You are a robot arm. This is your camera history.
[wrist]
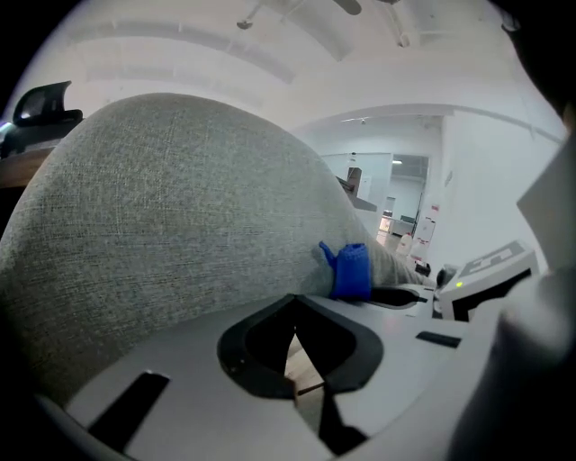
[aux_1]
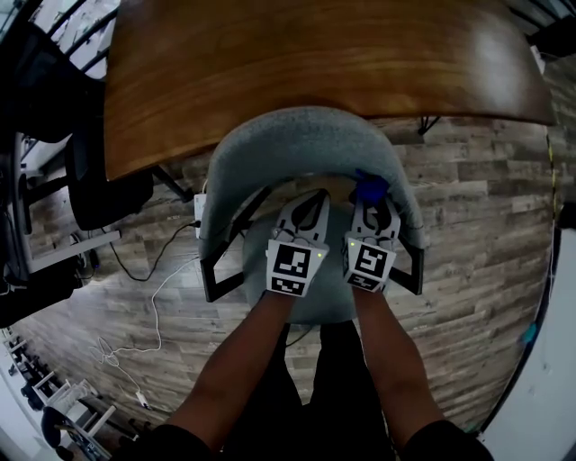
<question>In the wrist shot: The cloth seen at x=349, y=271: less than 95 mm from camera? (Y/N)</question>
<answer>N</answer>
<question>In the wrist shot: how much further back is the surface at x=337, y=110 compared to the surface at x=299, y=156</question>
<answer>around 1491 mm</answer>
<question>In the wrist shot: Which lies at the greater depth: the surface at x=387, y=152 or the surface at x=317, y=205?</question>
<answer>the surface at x=387, y=152</answer>
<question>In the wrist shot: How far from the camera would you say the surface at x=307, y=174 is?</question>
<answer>around 148 mm</answer>
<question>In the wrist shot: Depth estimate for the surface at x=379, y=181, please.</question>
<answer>around 2952 mm</answer>
